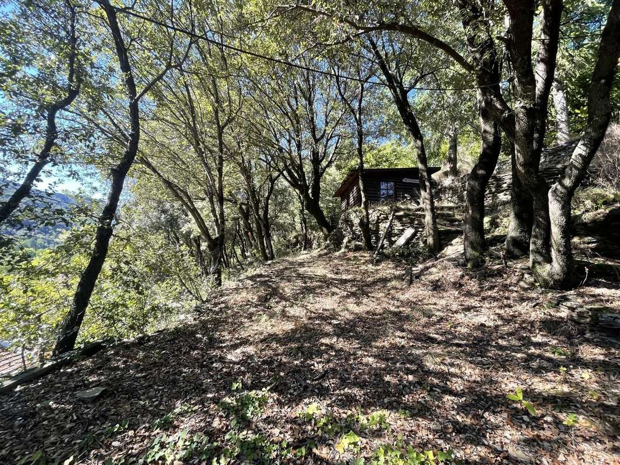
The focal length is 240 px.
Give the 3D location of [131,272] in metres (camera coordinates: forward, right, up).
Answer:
(5.57, -4.22, -0.95)

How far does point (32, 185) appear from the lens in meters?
3.89

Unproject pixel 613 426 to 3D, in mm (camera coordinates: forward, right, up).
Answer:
(2107, 2710, -1735)

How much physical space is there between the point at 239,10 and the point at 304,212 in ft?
44.1

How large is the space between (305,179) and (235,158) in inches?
155

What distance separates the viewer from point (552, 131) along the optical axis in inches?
401

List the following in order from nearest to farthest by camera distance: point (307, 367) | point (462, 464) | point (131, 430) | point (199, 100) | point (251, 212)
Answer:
point (462, 464) < point (131, 430) < point (307, 367) < point (199, 100) < point (251, 212)

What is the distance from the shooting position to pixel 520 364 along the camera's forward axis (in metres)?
3.07

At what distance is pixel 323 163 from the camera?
18.7m

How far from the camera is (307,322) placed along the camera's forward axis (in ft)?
17.2

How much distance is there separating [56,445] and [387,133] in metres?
14.4

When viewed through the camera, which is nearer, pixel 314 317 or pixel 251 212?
pixel 314 317

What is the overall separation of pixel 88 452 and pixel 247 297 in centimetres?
492

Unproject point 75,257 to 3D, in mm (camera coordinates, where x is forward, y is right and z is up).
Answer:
(4871, -4838, -510)

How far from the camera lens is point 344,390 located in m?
3.13

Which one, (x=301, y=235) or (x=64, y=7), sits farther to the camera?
(x=301, y=235)

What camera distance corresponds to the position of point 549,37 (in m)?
4.12

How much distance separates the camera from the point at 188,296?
313 inches

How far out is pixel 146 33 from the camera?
21.5 ft

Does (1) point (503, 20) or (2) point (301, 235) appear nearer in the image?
(1) point (503, 20)

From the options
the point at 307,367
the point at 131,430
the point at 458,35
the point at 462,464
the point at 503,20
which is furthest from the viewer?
the point at 458,35

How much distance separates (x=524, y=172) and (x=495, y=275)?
2.24 meters

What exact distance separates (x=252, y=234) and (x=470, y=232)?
17.8 meters
